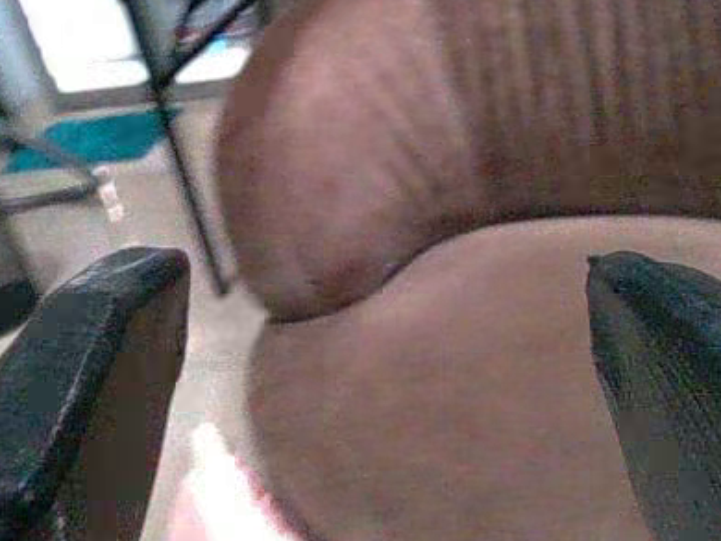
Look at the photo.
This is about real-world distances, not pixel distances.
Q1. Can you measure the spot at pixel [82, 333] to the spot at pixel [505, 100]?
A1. ~0.833 meters

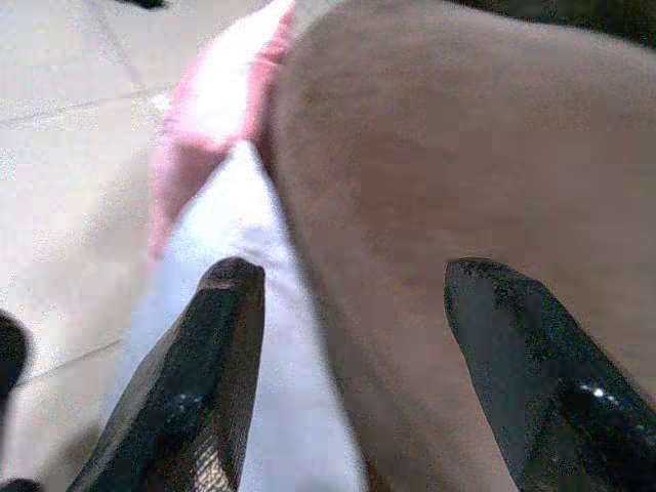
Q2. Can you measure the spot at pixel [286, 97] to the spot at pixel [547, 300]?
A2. ~0.305 meters

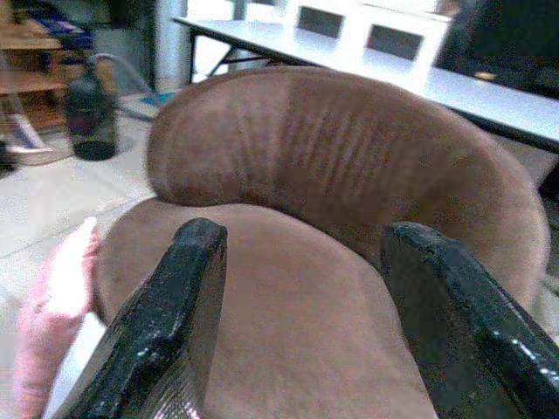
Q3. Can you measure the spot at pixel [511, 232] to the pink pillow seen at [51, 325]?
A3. ~0.794 meters

